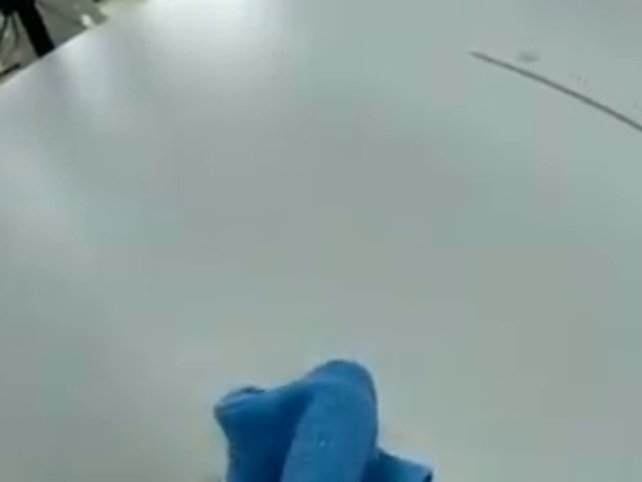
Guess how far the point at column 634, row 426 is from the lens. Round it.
13 cm.
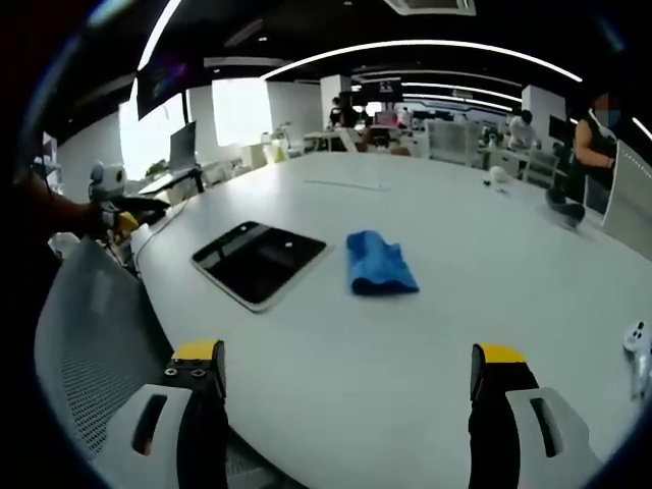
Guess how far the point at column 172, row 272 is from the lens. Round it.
31 cm.
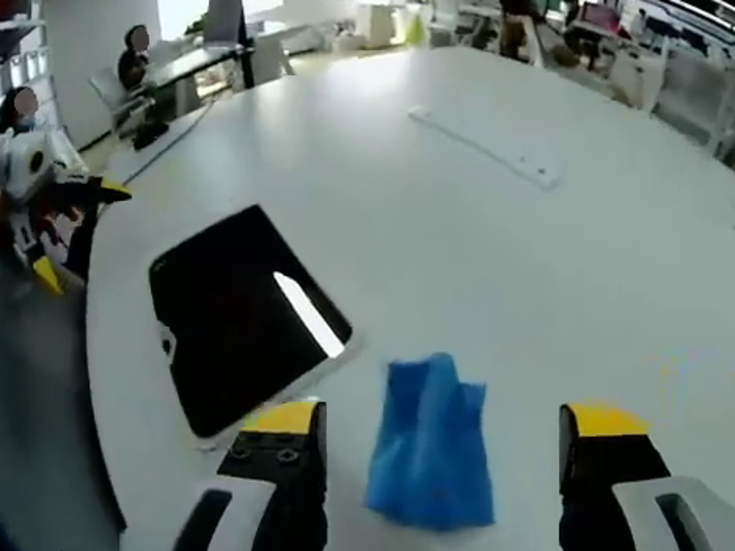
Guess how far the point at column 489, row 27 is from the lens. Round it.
285 cm.
